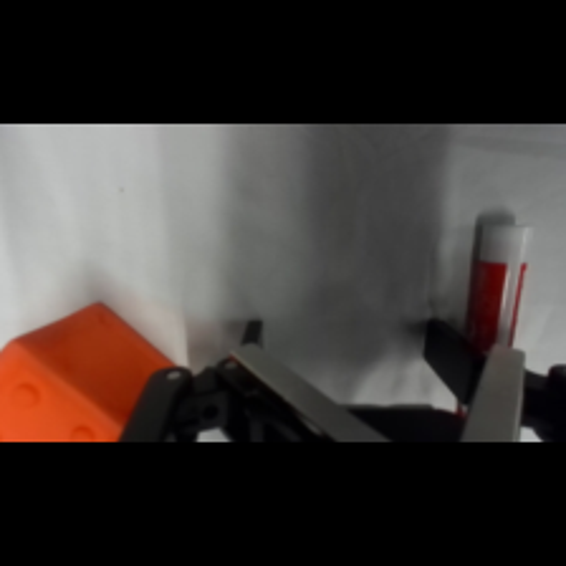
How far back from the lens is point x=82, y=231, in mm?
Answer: I'd estimate 146mm.
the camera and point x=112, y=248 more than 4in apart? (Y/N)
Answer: Y
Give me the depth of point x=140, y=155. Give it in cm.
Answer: It's 14.0cm away.
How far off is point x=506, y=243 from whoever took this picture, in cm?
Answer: I'd estimate 14.0cm.
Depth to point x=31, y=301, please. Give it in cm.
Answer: The camera is 15.2cm from point x=31, y=301.
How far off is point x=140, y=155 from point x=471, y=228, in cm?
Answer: About 16.1cm, straight-line.
